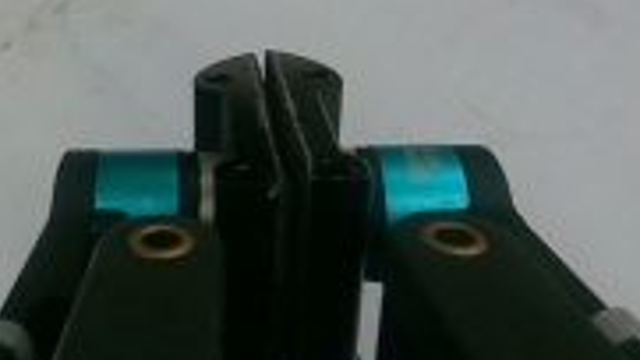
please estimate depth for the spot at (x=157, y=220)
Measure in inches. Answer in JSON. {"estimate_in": 3.0}
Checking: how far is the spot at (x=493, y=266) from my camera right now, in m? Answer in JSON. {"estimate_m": 0.075}
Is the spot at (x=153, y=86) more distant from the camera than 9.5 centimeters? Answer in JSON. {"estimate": true}
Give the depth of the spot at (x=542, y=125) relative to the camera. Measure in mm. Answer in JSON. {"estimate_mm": 226}
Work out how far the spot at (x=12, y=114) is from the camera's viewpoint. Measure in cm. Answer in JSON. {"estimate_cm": 22.4}
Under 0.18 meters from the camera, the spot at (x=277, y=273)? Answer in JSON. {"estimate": true}
